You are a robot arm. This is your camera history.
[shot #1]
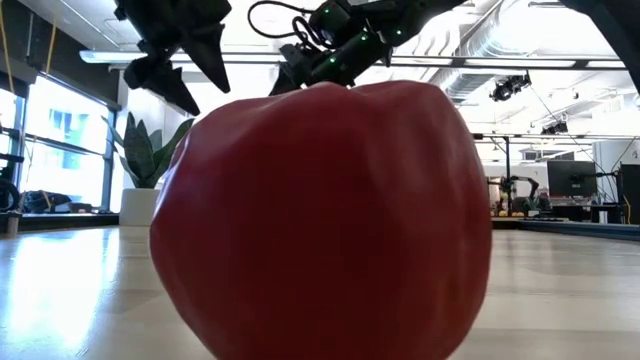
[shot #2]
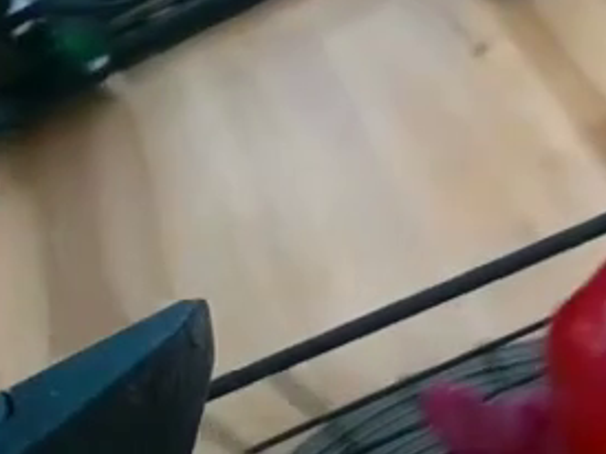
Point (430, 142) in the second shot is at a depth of 35 cm.
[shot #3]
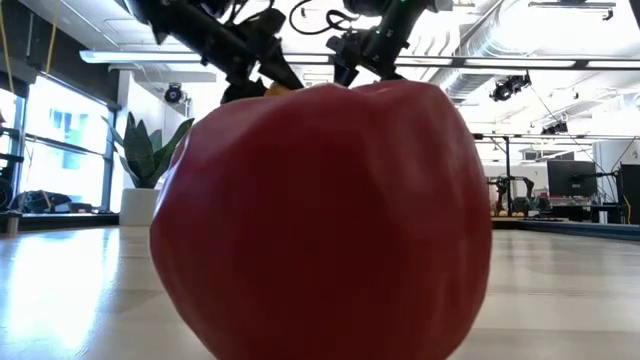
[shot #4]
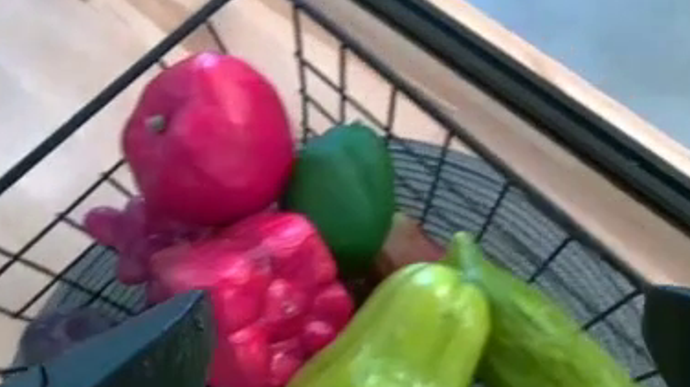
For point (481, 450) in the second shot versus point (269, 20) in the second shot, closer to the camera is point (481, 450) in the second shot.
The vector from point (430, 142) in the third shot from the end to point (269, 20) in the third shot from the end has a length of 15 cm.
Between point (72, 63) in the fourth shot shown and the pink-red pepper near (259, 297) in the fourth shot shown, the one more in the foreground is the pink-red pepper near (259, 297) in the fourth shot shown.
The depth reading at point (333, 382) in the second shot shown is 31 cm.
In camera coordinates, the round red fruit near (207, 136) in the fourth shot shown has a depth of 22 cm.
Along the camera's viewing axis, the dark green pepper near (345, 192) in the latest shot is 24 cm out.
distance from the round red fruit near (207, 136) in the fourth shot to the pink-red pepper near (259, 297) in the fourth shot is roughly 6 cm
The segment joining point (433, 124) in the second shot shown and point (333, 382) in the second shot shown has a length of 14 cm.
